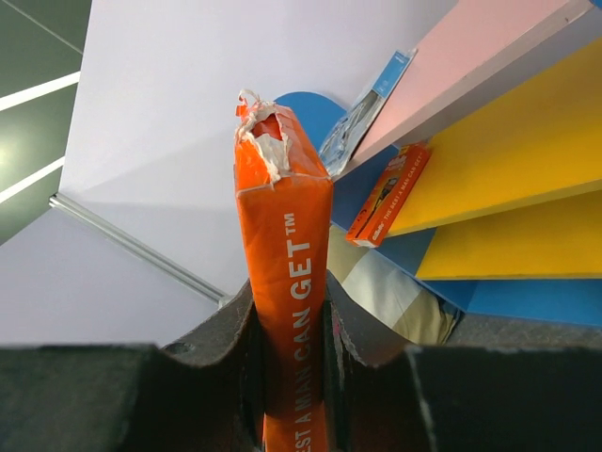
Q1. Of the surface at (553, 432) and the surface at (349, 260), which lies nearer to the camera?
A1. Of the surface at (349, 260) and the surface at (553, 432), the one nearer the lens is the surface at (553, 432).

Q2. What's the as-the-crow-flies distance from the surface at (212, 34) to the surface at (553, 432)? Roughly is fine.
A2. The estimated distance from the surface at (553, 432) to the surface at (212, 34) is 77 cm.

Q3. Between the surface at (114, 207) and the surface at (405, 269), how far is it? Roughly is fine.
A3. The segment joining the surface at (405, 269) and the surface at (114, 207) has a length of 81 cm.

